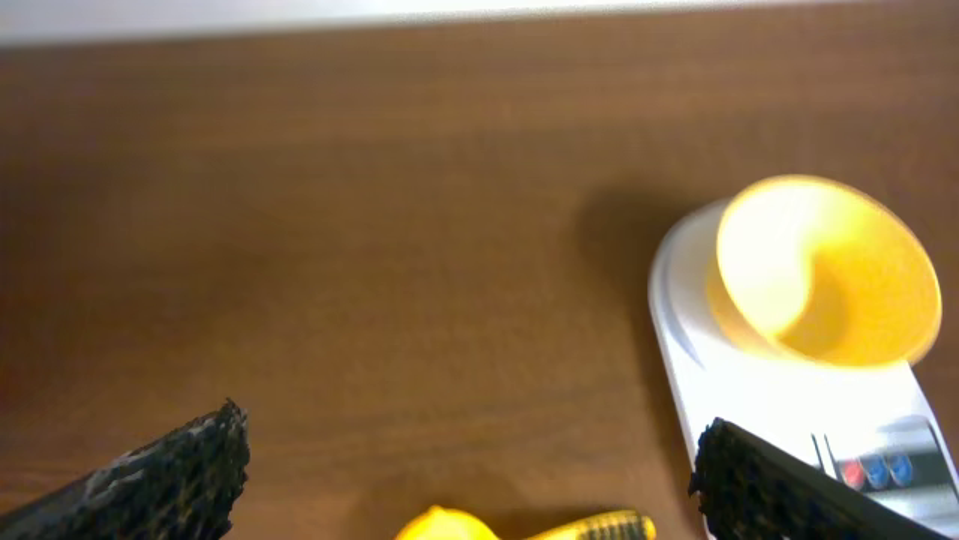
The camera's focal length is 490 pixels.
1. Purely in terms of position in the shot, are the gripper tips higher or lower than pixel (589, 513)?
Higher.
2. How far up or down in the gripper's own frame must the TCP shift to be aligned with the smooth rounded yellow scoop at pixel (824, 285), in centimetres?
Down 7.5 centimetres.
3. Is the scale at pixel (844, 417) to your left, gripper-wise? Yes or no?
No.
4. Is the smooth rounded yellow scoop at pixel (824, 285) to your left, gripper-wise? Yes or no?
No.
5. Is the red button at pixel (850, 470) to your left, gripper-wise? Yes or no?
No.
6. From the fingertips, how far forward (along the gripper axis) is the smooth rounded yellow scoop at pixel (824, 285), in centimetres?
20.9 centimetres.
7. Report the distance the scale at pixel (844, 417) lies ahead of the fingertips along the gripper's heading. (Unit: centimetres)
15.5 centimetres.
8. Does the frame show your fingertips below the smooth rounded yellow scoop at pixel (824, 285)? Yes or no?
Yes.
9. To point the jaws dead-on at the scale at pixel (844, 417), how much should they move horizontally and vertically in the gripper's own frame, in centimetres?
Right 22.3 centimetres, down 13.8 centimetres.
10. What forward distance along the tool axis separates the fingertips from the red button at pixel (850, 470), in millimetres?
134 millimetres.
